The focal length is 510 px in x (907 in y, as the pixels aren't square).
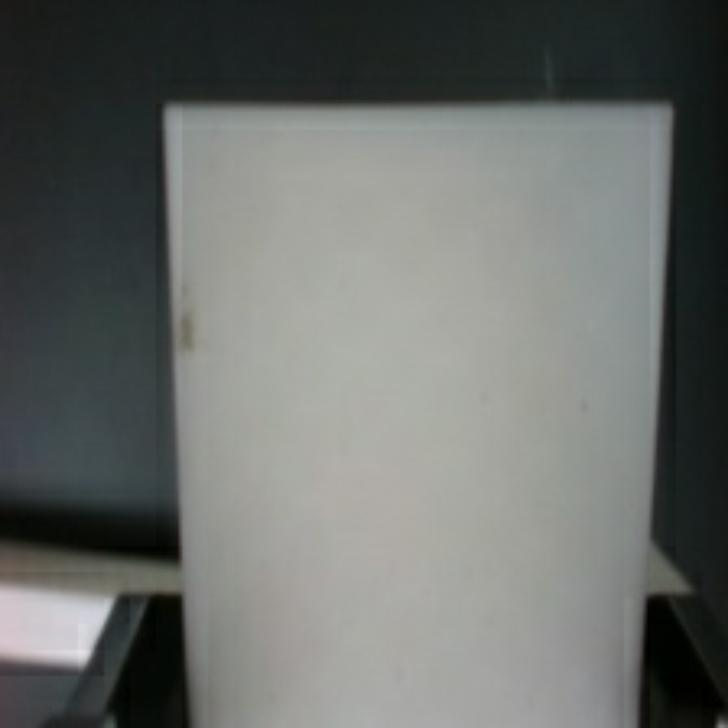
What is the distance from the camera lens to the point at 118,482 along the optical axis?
27.2 centimetres

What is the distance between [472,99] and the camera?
0.261m

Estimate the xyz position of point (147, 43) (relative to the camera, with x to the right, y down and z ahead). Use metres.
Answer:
(-0.107, -0.086, 0.249)

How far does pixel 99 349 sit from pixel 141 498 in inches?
1.92

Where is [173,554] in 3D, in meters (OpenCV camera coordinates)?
(-0.105, 0.060, 0.278)

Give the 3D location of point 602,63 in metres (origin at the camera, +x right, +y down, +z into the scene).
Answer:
(0.119, -0.085, 0.263)

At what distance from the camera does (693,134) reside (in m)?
0.270

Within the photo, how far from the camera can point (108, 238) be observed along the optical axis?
0.848 feet

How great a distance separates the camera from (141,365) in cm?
26.7

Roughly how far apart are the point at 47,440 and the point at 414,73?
0.217 meters

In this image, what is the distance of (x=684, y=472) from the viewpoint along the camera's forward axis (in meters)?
0.291

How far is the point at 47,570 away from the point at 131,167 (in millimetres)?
125

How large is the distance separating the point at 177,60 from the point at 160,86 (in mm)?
11

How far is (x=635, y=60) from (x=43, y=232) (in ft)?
0.993

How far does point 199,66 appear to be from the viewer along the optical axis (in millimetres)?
252

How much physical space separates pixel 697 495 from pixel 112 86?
13.24 inches

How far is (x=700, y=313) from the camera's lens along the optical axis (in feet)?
0.924

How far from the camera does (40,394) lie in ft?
0.867
